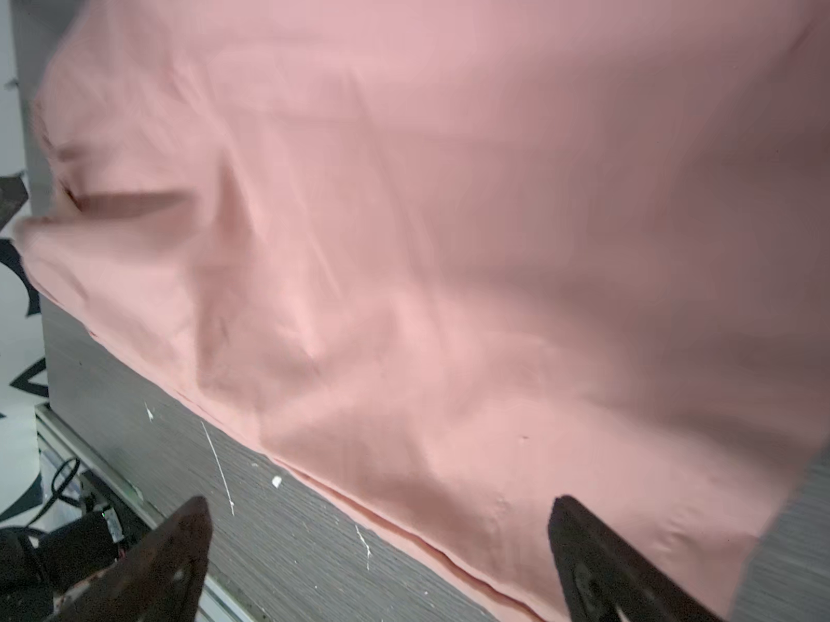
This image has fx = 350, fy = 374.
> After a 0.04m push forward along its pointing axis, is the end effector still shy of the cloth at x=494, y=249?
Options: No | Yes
Yes
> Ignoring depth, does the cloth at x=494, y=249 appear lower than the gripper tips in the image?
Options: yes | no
no
